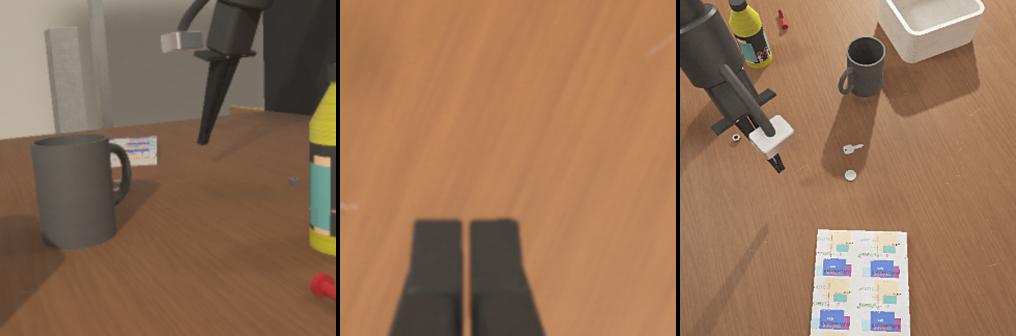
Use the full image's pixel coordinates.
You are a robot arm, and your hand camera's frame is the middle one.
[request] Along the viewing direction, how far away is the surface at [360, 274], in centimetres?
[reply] approx. 16.9cm
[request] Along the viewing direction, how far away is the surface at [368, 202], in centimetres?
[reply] approx. 16.7cm
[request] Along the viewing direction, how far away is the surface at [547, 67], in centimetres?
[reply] approx. 16.7cm
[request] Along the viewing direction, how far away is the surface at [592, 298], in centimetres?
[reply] approx. 17.2cm
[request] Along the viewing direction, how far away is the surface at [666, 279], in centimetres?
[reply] approx. 17.3cm
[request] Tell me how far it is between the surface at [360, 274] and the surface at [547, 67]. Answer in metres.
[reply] approx. 0.052m
